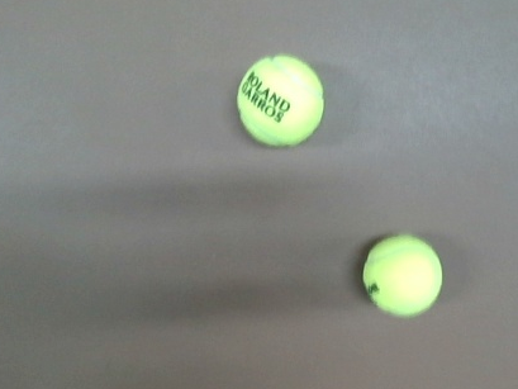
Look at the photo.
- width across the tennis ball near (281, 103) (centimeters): 6.5
